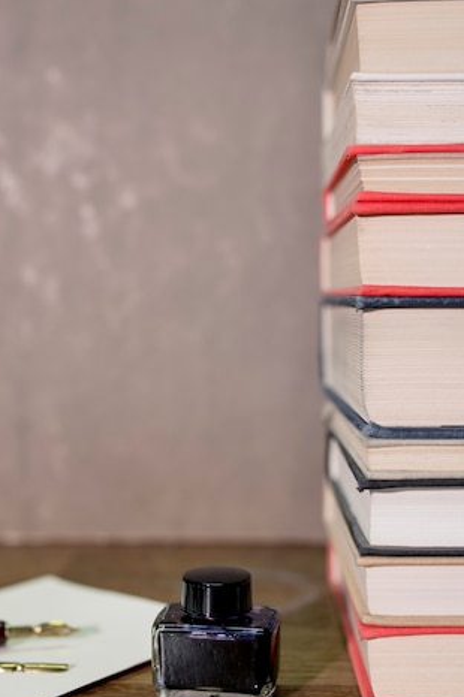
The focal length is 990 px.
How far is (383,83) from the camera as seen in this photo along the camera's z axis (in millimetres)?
538

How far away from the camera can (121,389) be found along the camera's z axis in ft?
3.25

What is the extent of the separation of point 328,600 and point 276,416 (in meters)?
0.24

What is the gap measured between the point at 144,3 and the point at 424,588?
65 centimetres

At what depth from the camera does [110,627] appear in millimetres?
696

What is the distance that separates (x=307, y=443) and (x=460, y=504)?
0.45m

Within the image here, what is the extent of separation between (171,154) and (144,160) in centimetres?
3

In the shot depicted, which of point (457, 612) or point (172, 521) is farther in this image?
point (172, 521)

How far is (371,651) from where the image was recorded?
0.55 meters

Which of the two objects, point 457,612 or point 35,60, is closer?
point 457,612

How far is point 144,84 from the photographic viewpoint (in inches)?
38.1

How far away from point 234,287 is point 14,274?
22 cm

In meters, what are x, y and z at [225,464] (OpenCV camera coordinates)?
(-0.01, 0.12, 0.99)

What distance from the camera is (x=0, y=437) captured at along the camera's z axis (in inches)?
39.3

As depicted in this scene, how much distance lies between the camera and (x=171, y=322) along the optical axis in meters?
0.98

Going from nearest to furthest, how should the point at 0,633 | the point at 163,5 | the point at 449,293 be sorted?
1. the point at 449,293
2. the point at 0,633
3. the point at 163,5

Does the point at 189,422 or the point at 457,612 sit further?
the point at 189,422

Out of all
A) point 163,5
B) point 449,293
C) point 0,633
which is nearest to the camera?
point 449,293

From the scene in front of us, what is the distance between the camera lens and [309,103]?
97cm

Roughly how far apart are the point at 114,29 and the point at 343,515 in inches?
21.7

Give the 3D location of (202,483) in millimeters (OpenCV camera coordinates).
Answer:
(-29, 137, 994)

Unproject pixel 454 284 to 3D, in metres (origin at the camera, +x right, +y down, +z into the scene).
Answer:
(0.12, -0.04, 0.54)

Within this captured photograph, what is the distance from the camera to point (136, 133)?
971 mm
